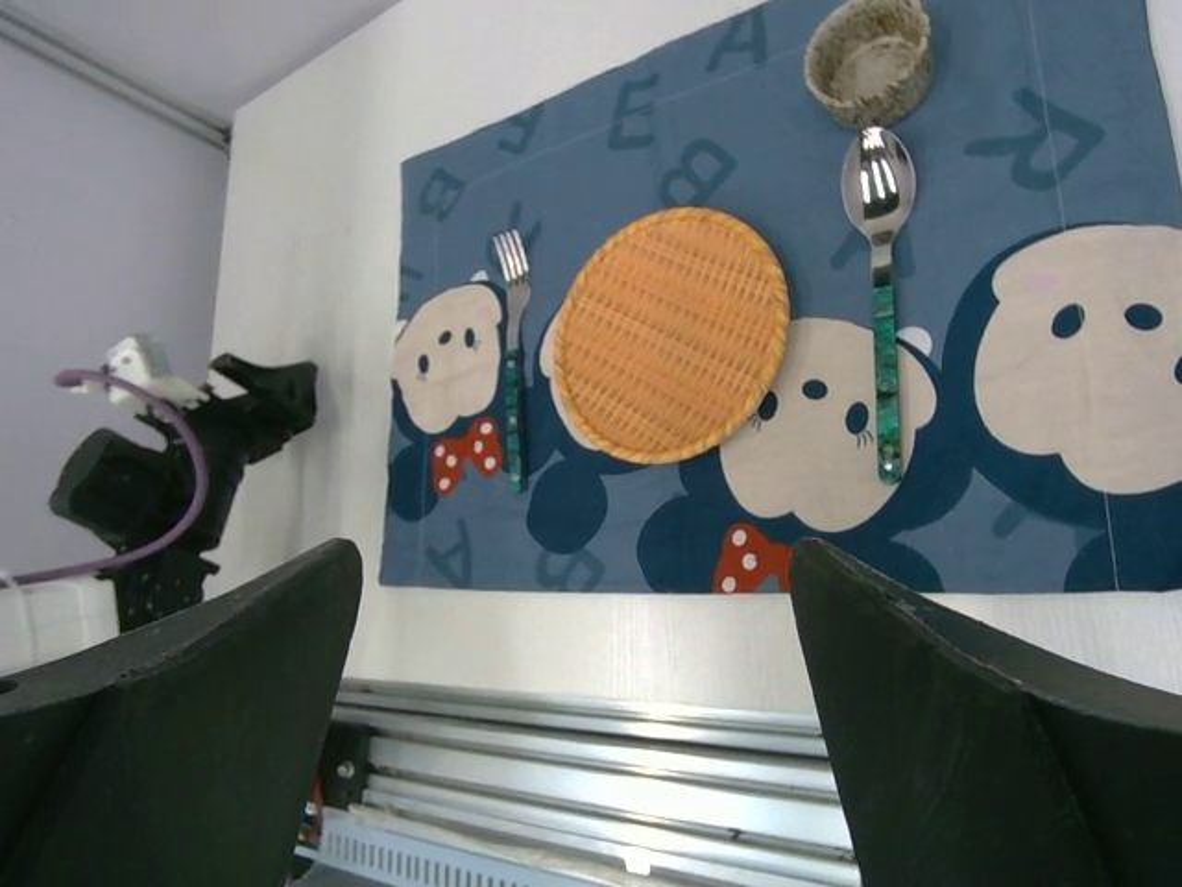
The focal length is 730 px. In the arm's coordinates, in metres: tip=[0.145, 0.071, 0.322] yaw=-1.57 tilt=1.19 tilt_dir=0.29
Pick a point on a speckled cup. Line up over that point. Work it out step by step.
Speckled cup: at (868, 56)
Going straight down, the gripper lands at: (895, 590)
Offset right in the picture ~ 0.015 m (measured in the arm's xy plane; from this camera angle, the point appears left of the landing spot)
Offset up in the picture ~ 0.334 m
Picture right, in the arm's axes = (cos(yaw), sin(yaw)) = (cos(-1.57), sin(-1.57)) = (0.001, -1.000)
Picture up, in the arm's axes = (-sin(yaw), cos(yaw)) = (1.000, 0.001)
Move = offset right * picture right + offset up * picture up = 0.015 * (0.001, -1.000) + 0.334 * (1.000, 0.001) = (0.334, -0.015) m
Goal = tip + move = (0.145, 0.071) + (0.334, -0.015) = (0.479, 0.056) m
Length of the move = sqrt(0.334**2 + (-0.015)**2) = 0.334 m
Lined up already (within 0.02 m)? 0.334 >= 0.02, so no
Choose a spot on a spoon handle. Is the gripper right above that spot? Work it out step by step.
Spoon handle: at (883, 276)
Going straight down, the gripper lands at: (895, 590)
Offset right in the picture ~ 0.011 m
Offset up in the picture ~ 0.183 m
Picture right, in the arm's axes = (cos(yaw), sin(yaw)) = (cos(-1.57), sin(-1.57)) = (0.001, -1.000)
Picture up, in the arm's axes = (-sin(yaw), cos(yaw)) = (1.000, 0.001)
Move = offset right * picture right + offset up * picture up = 0.011 * (0.001, -1.000) + 0.183 * (1.000, 0.001) = (0.183, -0.011) m
Goal = tip + move = (0.145, 0.071) + (0.183, -0.011) = (0.328, 0.060) m
Length of the move = sqrt(0.183**2 + (-0.011)**2) = 0.183 m
Lined up (within 0.02 m)? 0.183 >= 0.02, so no
